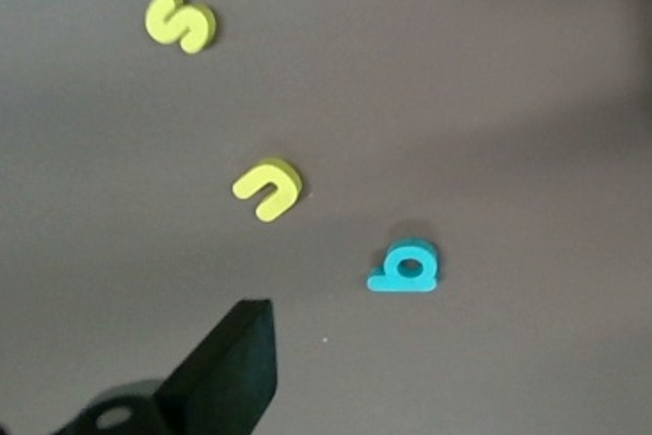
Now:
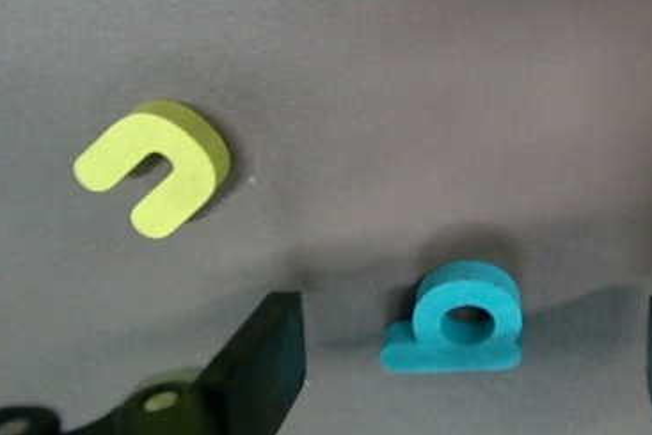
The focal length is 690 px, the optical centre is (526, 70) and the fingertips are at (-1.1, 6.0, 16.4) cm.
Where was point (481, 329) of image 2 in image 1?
[416, 271]
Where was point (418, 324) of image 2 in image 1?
[386, 266]
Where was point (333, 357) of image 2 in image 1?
[343, 282]
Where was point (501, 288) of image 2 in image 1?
[427, 251]
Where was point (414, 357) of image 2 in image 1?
[384, 283]
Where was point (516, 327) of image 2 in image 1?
[434, 270]
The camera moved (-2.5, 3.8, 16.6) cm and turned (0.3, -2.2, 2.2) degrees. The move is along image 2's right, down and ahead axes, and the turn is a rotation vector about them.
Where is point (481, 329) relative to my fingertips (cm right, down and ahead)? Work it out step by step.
In image 1: (416, 271)
Lens distortion: small
Corrected for the turn = (416, 271) rotated by (-0.3, 2.2, -2.2) degrees = (451, 277)
Parallax in y = 277 − 329 = -52 px
Pixels from centre = 277 − 70 = 207 px
Depth = (focal length × move down − pixels from centre × move ahead) ÷ parallax = (690 × 3.8 − 207 × 16.6) ÷ (-52) = (2622 − 3436.2) ÷ (-52) = -814.2 ÷ (-52) = 15.7 cm
Right of the camera = (x − centre x) × depth ÷ focal length = (481 − 526) × 15.7 ÷ 690 = -1.0 cm
Down from the camera = (y − centre y) × depth ÷ focal length = (329 − 70) × 15.7 ÷ 690 = 5.9 cm
Offset = (right, down, depth) − fingertips = (-1.0, 5.9, 15.7) − (-1.1, 6.0, 16.4) = (0.1, -0.1, -0.7) cm
Between the fingers? yes
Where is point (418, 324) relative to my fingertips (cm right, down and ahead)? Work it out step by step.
In image 1: (386, 266)
Lens distortion: small
Corrected for the turn = (386, 266) rotated by (-0.3, 2.2, -2.2) degrees = (421, 273)
Parallax in y = 273 − 324 = -51 px
Pixels from centre = 273 − 70 = 203 px
Depth = (focal length × move down − pixels from centre × move ahead) ÷ parallax = (690 × 3.8 − 203 × 16.6) ÷ (-51) = (2622 − 3369.8) ÷ (-51) = -747.8 ÷ (-51) = 14.7 cm
Right of the camera = (x − centre x) × depth ÷ focal length = (418 − 526) × 14.7 ÷ 690 = -2.3 cm
Down from the camera = (y − centre y) × depth ÷ focal length = (324 − 70) × 14.7 ÷ 690 = 5.4 cm
Offset = (right, down, depth) − fingertips = (-2.3, 5.4, 14.7) − (-1.1, 6.0, 16.4) = (-1.2, -0.6, -1.7) cm
Between the fingers? yes
